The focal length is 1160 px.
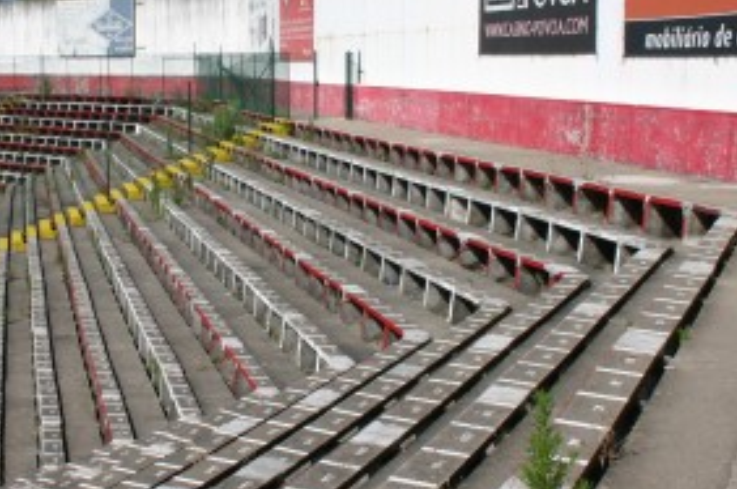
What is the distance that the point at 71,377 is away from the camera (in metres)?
12.2

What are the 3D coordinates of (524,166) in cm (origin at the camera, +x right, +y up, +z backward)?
(186, 96, -1436)

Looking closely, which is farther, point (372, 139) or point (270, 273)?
point (372, 139)

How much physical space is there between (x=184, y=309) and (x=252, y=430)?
673cm

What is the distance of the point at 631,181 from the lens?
1305 cm

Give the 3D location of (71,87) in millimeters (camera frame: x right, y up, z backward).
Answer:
(-10870, 5747, -41645)

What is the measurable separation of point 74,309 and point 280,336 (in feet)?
17.3

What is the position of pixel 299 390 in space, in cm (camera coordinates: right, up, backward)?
(-45, -94, -759)

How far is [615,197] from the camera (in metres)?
11.4

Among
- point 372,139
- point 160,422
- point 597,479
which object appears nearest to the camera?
point 597,479

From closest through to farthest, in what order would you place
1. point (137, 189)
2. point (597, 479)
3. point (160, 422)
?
point (597, 479), point (160, 422), point (137, 189)

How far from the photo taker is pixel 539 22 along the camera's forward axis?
17.6 m

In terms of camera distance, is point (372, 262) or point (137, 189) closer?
point (372, 262)

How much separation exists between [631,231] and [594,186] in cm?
105

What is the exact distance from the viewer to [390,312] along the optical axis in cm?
976

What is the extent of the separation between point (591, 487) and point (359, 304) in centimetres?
551

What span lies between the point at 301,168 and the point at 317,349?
9425 millimetres

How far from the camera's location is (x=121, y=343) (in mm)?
12649

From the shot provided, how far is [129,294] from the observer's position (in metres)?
14.0

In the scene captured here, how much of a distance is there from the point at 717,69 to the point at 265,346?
6.41 m

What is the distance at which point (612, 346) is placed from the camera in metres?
6.83

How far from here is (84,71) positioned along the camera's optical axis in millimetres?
41520

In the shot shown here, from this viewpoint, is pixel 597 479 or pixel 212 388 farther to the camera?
pixel 212 388
